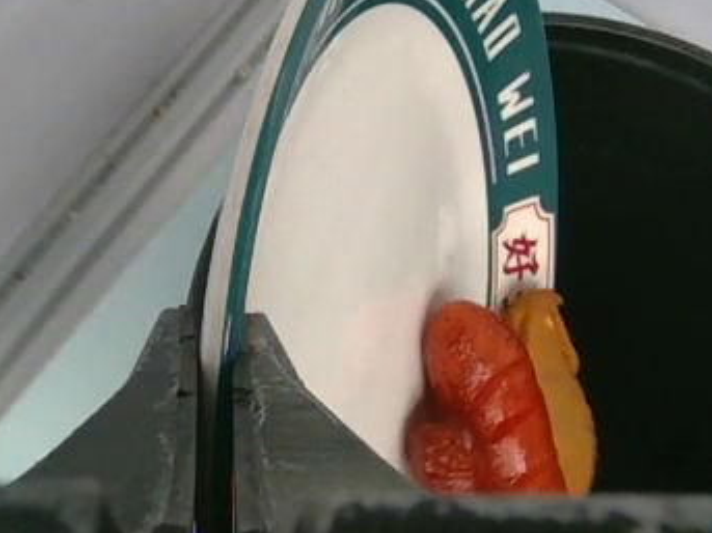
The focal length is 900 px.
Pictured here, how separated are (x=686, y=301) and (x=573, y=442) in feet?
0.41

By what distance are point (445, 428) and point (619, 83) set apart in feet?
0.49

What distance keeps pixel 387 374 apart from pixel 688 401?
0.19 meters

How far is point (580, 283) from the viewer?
37.2 centimetres

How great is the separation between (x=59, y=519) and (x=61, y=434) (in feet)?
1.60

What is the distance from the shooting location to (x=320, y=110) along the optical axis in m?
0.18

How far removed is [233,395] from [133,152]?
1.637 ft

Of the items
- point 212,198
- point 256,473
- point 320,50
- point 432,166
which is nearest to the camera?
point 256,473

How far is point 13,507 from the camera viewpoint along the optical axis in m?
0.03

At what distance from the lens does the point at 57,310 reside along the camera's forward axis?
522 millimetres

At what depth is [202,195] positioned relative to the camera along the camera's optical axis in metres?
0.57

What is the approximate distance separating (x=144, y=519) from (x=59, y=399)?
1.503ft

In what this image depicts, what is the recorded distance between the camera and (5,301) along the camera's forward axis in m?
0.52

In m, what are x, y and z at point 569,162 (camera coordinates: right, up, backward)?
(0.077, 0.039, -0.339)

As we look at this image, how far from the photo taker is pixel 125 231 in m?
0.56

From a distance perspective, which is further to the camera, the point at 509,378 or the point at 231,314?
the point at 509,378

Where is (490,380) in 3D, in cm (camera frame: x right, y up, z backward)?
(3.4, -2.9, -24.1)

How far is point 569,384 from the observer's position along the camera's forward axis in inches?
10.50

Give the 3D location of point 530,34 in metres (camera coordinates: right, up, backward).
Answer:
(0.048, 0.065, -0.255)

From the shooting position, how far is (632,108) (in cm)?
32.8

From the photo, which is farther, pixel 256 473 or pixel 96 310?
pixel 96 310

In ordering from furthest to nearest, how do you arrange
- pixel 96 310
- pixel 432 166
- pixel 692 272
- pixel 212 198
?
pixel 212 198 → pixel 96 310 → pixel 692 272 → pixel 432 166
